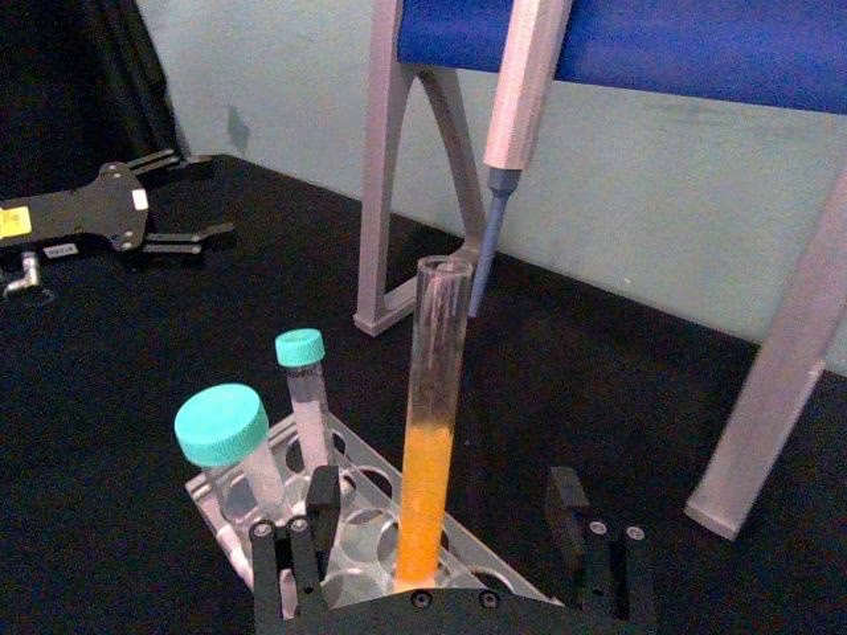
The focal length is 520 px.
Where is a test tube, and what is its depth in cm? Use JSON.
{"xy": [430, 435], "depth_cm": 19.3}
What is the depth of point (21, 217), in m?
0.339
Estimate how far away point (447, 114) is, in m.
0.404
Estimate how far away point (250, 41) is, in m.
0.664
